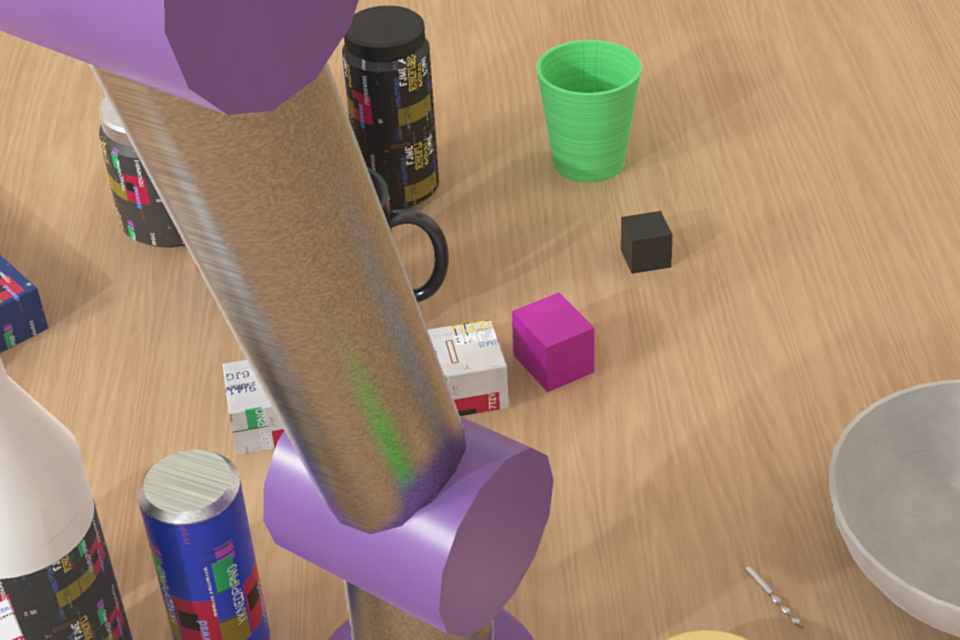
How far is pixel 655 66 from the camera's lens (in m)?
1.385

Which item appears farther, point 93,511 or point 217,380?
point 217,380

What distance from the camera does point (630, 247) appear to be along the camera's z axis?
115.9cm

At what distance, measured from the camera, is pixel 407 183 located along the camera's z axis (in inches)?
48.11

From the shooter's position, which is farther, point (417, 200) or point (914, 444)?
point (417, 200)

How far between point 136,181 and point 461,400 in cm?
30.5

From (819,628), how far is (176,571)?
358 mm

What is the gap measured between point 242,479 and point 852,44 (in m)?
0.687

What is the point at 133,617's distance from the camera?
945 mm

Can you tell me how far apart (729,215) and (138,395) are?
1.485ft

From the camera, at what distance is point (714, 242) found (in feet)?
3.917

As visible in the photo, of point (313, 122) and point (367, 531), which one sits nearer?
point (313, 122)

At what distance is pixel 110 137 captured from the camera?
1167 mm

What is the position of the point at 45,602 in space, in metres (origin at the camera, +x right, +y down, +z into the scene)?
(-0.210, 0.137, 0.789)

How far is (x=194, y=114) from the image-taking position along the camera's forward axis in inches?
20.34

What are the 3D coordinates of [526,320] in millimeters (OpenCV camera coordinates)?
(31, 0, 1074)

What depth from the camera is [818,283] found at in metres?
1.153
